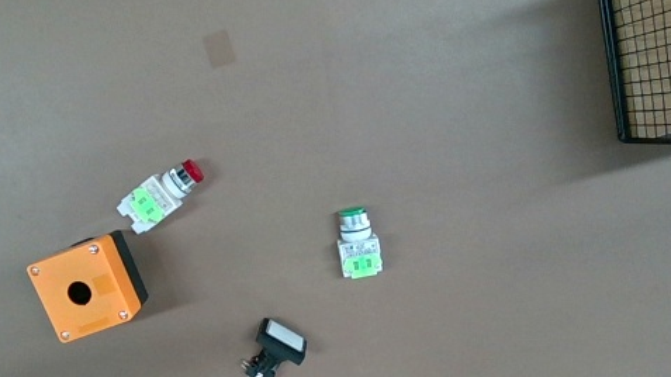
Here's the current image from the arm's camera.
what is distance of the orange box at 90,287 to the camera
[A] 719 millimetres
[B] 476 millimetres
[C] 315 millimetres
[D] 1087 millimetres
[B]
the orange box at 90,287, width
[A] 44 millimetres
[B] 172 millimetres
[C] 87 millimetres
[C]
